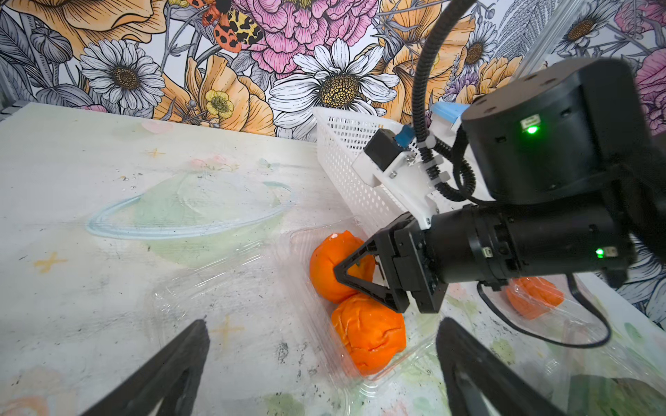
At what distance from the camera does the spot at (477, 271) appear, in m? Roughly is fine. 0.17
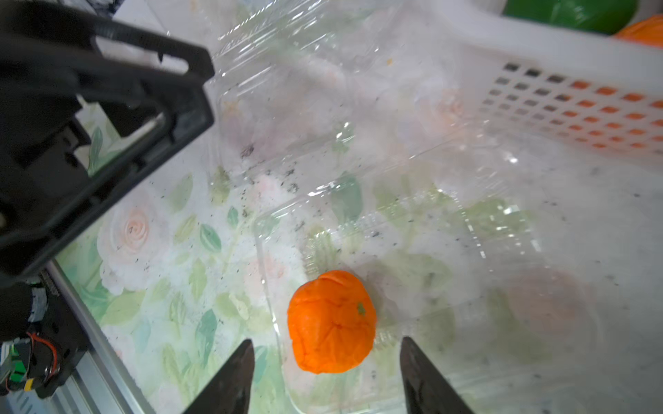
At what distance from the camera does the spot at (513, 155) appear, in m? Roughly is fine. 0.18
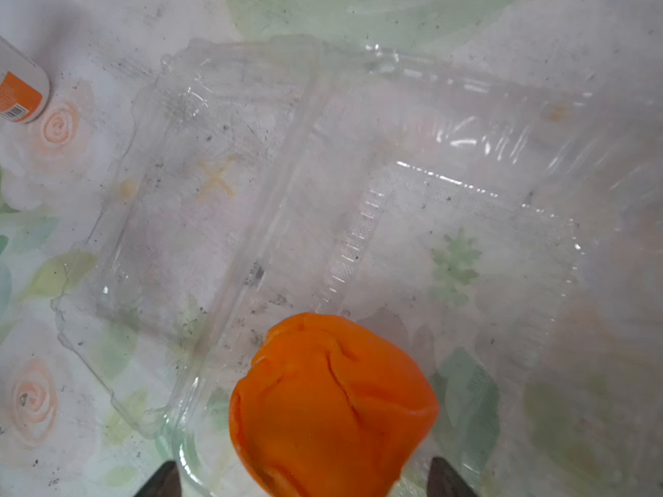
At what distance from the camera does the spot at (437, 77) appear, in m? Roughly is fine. 0.19
